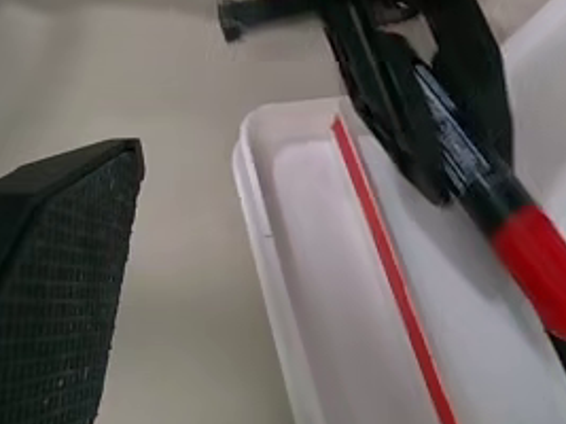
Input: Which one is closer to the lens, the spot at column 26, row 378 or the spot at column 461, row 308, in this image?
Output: spot at column 26, row 378
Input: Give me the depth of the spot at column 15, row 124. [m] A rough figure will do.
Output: 0.31
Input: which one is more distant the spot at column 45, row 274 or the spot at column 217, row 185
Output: spot at column 217, row 185
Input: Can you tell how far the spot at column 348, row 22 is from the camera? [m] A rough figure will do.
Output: 0.24
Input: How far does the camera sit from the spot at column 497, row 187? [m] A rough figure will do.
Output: 0.22
